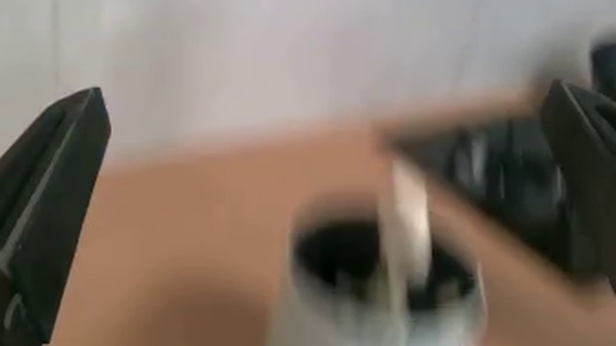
Check the photo: how much farther is the surface at (170, 68) than the holder @ (369, 343) in centimeters? Approximately 44 centimetres.
How far is the surface at (144, 317) located from the holder @ (369, 343) in centimeters? Approximately 31 centimetres.
In this picture, how far from the camera is the surface at (71, 57) in centimeters? Approximately 75 centimetres.
Please report the distance between the lens and the surface at (518, 39). (Unit: centimeters) Approximately 121 centimetres.
Which object, the surface at (146, 97) or the surface at (531, 17), has more distance to the camera? The surface at (531, 17).
What's the depth to the surface at (144, 317) in centimeters? Approximately 61 centimetres.
Camera-to-surface at (394, 22) range in centimeters? Approximately 102 centimetres.
